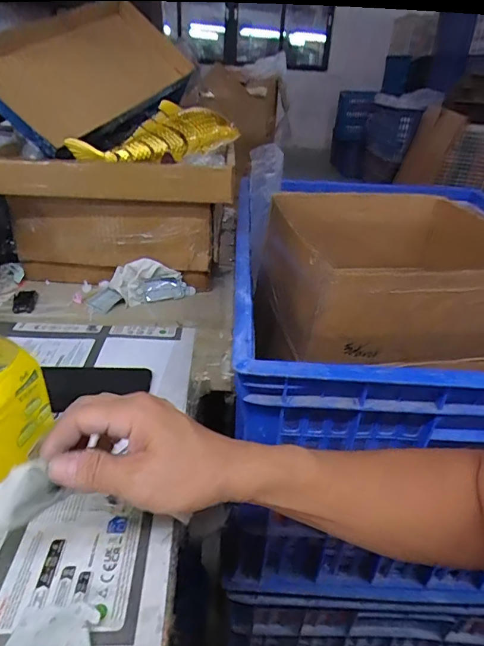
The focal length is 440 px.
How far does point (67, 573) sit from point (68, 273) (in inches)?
21.75

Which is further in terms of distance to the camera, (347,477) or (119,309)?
(119,309)

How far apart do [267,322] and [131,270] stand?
0.820 ft

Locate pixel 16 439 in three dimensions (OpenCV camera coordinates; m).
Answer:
(-0.187, 0.097, 0.361)

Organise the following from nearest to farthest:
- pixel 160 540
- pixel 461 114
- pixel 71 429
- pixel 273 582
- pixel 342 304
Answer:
pixel 71 429
pixel 160 540
pixel 342 304
pixel 273 582
pixel 461 114

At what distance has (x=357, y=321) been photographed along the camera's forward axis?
51.4 centimetres

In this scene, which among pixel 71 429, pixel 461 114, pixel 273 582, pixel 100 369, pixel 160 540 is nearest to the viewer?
pixel 71 429

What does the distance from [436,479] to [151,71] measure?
2.898ft

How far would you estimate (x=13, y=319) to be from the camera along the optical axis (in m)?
0.678

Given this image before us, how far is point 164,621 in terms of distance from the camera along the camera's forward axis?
0.324m

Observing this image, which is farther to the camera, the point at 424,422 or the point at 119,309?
the point at 119,309

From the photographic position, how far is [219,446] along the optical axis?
0.306 meters

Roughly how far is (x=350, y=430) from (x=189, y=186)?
1.371 feet

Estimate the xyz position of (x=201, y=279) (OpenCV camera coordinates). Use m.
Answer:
(-0.073, -0.078, 0.788)

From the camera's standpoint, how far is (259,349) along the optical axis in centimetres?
69.7

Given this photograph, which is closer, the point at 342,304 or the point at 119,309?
the point at 342,304

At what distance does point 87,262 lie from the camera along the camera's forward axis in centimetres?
77.1

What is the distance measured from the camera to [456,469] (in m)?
0.352

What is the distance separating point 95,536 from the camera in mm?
380

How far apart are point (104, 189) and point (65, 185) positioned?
0.057 meters

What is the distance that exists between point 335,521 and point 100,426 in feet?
0.639

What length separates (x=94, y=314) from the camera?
70.8 centimetres

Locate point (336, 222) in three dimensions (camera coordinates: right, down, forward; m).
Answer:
(0.163, -0.174, 0.755)
